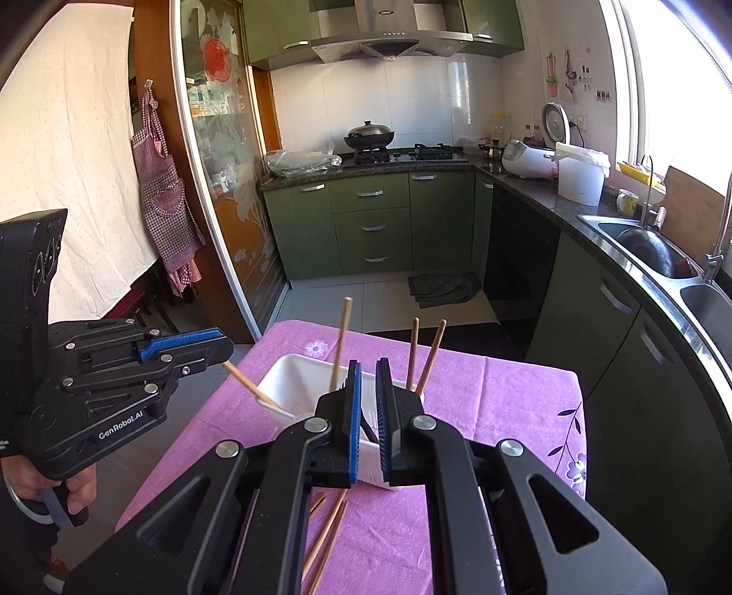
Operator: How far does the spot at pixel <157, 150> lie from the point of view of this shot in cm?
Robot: I'd estimate 83.4 centimetres.
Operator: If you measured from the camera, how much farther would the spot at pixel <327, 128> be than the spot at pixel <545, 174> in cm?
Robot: It's 74.6 centimetres deeper.
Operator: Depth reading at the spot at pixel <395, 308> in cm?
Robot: About 170.0 centimetres.
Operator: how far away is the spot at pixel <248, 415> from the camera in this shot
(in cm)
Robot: About 39.0 centimetres from the camera.
